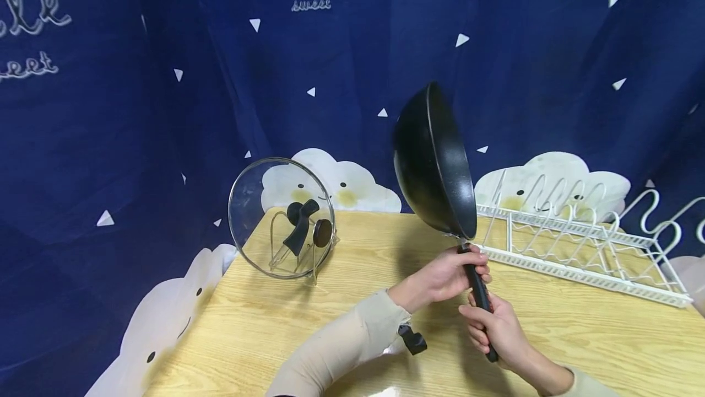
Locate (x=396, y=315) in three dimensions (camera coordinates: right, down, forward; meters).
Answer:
(0.067, 0.184, 0.375)

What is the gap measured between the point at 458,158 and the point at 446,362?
17.09 inches

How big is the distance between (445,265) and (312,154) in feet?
1.61

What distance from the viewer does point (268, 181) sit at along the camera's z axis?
800 millimetres

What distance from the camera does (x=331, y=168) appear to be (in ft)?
2.50

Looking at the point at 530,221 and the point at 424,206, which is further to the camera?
the point at 530,221

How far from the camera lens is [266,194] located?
0.83 meters

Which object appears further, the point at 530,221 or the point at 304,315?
the point at 530,221

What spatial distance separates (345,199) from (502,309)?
20.90 inches

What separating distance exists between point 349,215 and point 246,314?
0.40m

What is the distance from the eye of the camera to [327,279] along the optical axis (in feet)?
2.05

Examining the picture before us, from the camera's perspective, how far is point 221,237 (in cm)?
65.4

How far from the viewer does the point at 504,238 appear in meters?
0.68

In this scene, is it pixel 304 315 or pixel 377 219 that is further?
pixel 377 219

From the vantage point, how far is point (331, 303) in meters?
0.57

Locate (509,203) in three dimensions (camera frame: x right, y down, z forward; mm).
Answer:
(444, 18, 729)

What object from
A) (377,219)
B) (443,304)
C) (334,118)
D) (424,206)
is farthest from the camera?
(377,219)

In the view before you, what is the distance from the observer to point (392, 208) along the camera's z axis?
2.658 ft

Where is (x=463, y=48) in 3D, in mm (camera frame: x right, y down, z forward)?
(218, -314, 501)

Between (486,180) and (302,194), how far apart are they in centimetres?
53.3

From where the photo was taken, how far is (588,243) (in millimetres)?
639

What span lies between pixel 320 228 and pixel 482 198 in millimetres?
459

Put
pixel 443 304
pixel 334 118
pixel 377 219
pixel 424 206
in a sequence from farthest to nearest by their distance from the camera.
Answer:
1. pixel 377 219
2. pixel 334 118
3. pixel 443 304
4. pixel 424 206
